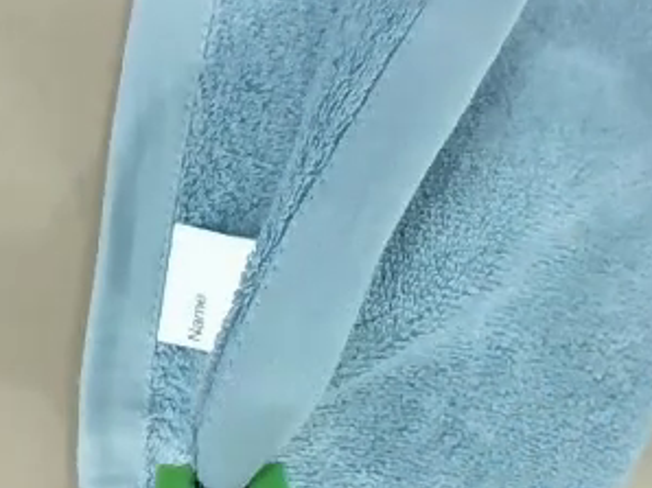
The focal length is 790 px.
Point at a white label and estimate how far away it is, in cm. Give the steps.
Pixel: (206, 292)
Edges: (189, 346), (214, 233)
Span in the image = √((214 - 189)² + (346 - 233)²) = 116 px
Real span ≈ 3.0 cm
Distance = focal length × real span / span in the image = 790 × 3.0 / 116 = 20.4 cm
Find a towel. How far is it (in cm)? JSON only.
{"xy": [510, 202], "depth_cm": 20.0}
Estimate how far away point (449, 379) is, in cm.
21.8
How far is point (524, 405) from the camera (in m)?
0.225
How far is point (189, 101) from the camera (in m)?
0.186
